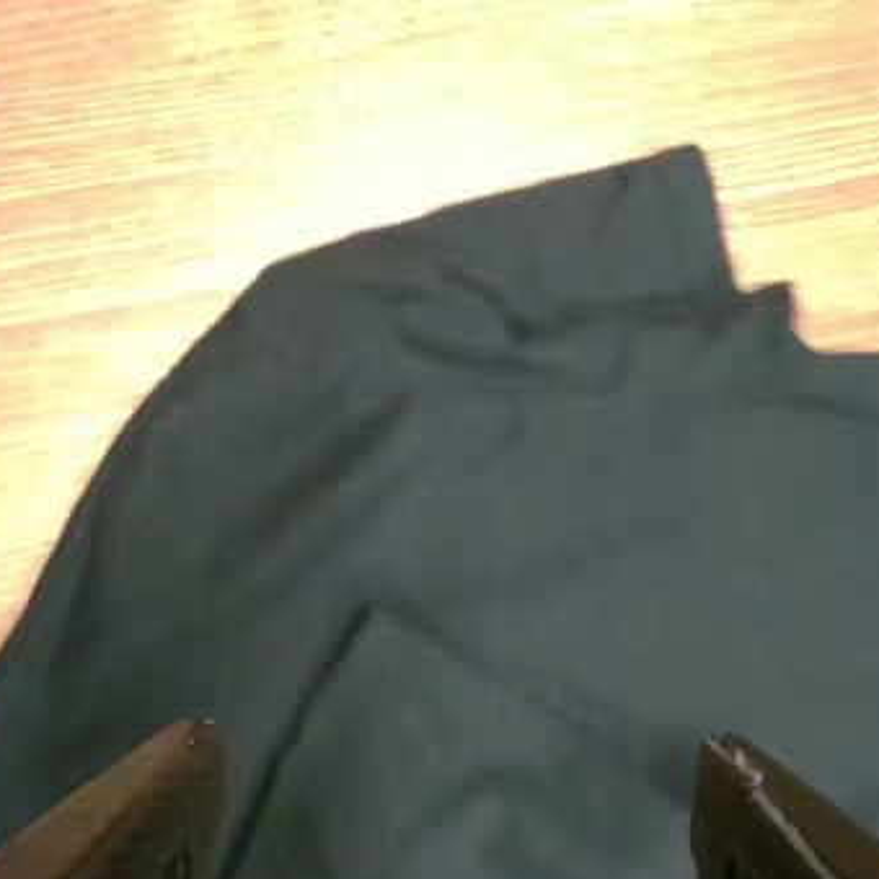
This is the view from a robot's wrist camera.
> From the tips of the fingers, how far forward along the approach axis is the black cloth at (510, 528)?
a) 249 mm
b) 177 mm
b) 177 mm
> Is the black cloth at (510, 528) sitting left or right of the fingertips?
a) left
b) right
b) right
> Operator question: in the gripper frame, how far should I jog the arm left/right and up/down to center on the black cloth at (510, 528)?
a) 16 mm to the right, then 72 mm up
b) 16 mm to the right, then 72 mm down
b) 16 mm to the right, then 72 mm down
